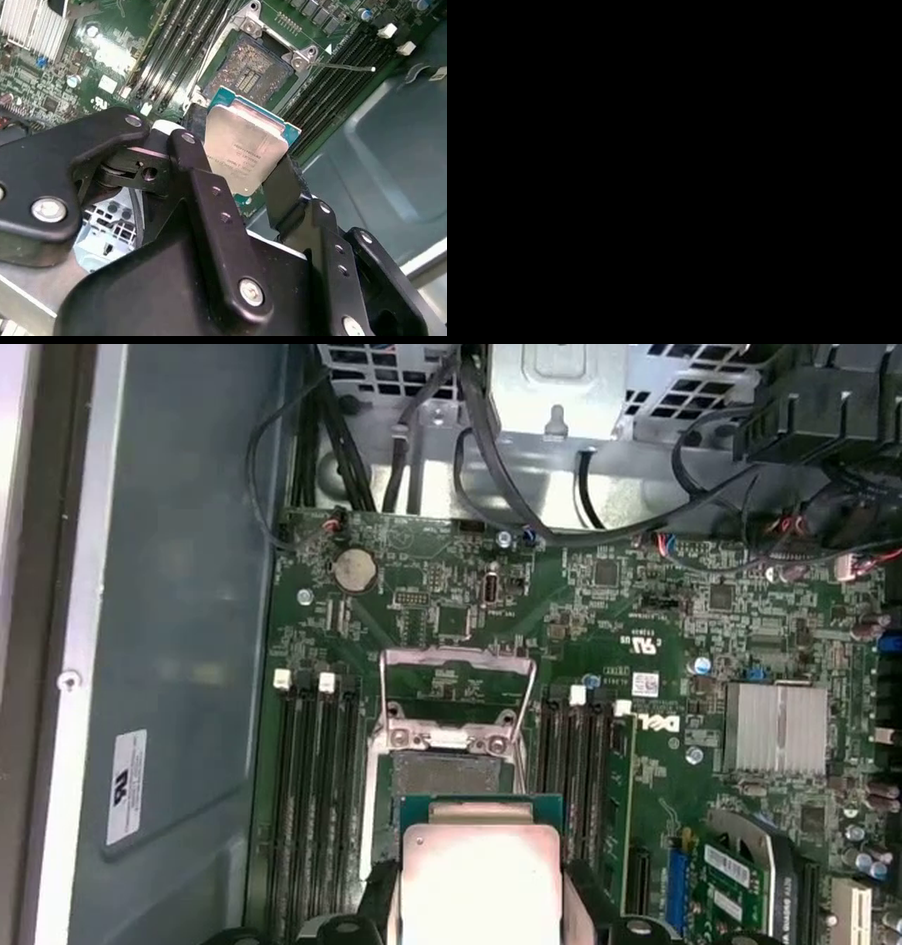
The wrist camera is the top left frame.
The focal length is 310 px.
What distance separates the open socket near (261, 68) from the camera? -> Close to 24.2 cm.
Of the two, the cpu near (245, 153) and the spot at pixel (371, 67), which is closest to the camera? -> The cpu near (245, 153).
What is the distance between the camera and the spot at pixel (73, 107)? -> That's 26.5 cm.
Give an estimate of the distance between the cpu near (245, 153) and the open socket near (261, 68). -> I get 11.8 cm.
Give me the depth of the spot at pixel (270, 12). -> Looks like 22.2 cm.
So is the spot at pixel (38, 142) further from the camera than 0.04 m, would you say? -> Yes
